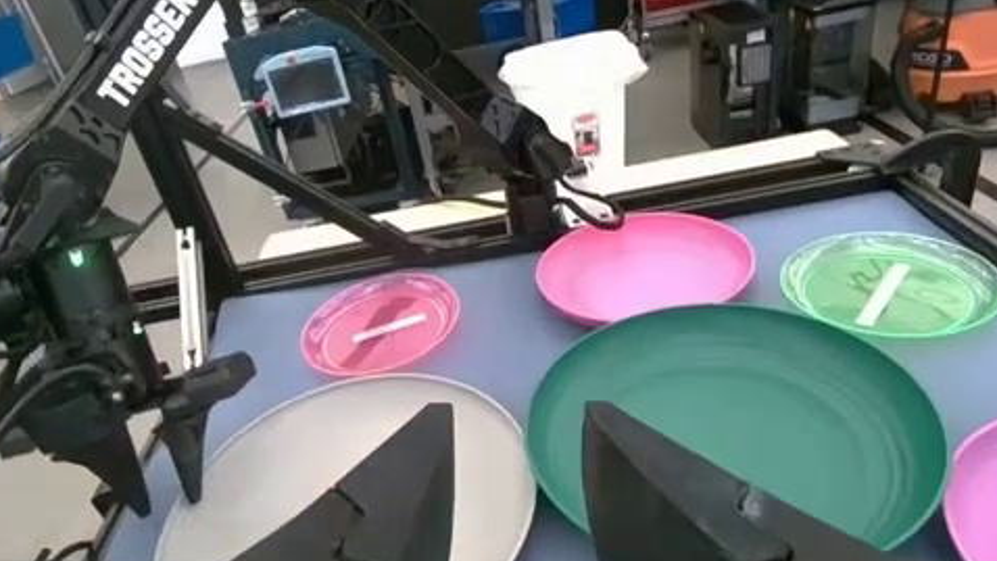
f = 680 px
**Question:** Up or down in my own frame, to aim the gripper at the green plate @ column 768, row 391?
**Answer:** You'd move down.

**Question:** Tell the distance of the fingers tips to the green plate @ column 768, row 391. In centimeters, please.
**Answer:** 42.6cm, roughly.

